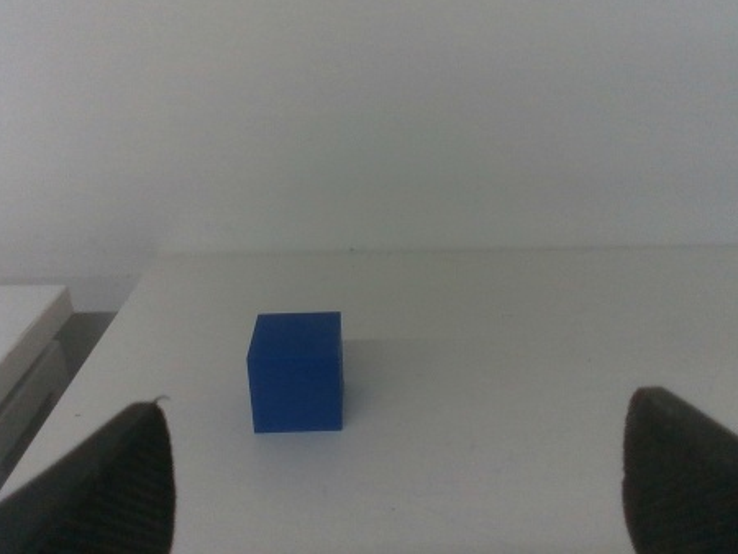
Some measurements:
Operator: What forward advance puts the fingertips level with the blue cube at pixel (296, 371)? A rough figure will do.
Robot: 26 centimeters.
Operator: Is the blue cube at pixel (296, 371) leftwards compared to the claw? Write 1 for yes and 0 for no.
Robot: 1
